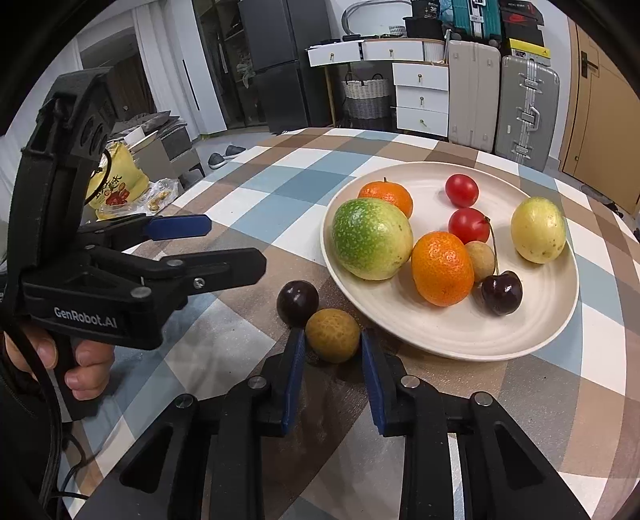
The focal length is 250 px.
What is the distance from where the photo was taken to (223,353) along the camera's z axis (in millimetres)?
153

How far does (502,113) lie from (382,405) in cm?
177.6

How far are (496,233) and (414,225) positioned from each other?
80 mm

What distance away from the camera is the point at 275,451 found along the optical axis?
0.355 ft

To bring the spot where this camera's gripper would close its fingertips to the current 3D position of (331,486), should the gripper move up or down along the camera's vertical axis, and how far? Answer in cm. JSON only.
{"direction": "down", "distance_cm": 7.2}

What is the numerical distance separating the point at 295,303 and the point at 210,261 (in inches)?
2.39

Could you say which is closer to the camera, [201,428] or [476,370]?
[201,428]

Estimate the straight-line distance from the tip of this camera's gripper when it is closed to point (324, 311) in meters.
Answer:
0.019

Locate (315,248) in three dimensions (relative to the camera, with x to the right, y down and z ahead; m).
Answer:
(-0.014, -0.025, 0.208)

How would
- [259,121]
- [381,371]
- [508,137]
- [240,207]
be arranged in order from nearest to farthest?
[381,371], [240,207], [508,137], [259,121]

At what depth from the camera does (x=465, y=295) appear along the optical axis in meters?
0.133

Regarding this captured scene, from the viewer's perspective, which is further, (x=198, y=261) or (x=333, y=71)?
(x=333, y=71)

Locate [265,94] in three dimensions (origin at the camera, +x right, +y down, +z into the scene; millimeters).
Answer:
(-615, -1686, 1739)

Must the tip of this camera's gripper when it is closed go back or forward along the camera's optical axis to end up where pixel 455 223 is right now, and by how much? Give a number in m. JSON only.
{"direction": "forward", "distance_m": 0.037}

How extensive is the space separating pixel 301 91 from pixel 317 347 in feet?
6.805

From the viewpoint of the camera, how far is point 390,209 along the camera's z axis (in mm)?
143

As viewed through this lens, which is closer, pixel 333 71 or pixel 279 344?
pixel 279 344

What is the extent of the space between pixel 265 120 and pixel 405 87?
152.9cm

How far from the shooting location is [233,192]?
309 mm

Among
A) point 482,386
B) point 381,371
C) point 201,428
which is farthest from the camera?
point 482,386

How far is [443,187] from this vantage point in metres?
0.231

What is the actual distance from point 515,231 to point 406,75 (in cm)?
167.4

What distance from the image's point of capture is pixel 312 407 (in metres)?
0.124

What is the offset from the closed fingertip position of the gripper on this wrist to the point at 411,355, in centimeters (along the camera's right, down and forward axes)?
(4.7, 1.0, 0.7)

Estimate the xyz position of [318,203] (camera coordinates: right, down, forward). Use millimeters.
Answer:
(-14, -78, 254)

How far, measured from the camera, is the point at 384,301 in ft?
0.515

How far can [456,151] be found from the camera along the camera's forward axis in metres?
0.314
